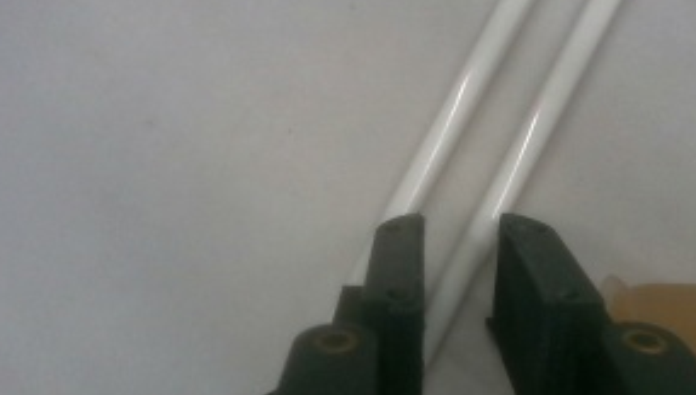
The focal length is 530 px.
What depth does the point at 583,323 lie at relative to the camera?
0.214 ft

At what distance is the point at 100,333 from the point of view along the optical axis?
12.4 cm

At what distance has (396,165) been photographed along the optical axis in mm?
121

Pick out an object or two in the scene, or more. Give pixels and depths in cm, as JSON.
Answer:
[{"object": "white sticks", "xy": [452, 110], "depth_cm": 12.1}]

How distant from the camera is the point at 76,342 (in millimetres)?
124

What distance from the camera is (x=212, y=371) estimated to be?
11.7 centimetres

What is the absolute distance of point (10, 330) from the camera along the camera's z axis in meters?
0.128

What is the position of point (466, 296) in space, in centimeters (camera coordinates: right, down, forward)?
(2.6, 2.1, 11.0)

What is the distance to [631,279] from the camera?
104 mm

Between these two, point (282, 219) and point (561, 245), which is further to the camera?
point (282, 219)

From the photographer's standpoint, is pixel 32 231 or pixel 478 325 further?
pixel 32 231

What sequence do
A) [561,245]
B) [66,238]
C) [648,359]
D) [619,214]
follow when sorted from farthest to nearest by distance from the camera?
[66,238] > [619,214] > [561,245] > [648,359]

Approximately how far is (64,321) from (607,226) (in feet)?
0.404

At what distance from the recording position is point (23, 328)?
5.03 inches

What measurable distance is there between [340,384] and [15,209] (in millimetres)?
111

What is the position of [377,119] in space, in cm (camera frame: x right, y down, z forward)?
(0.7, -1.8, 12.4)

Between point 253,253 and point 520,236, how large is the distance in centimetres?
6.3

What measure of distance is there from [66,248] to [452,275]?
90mm
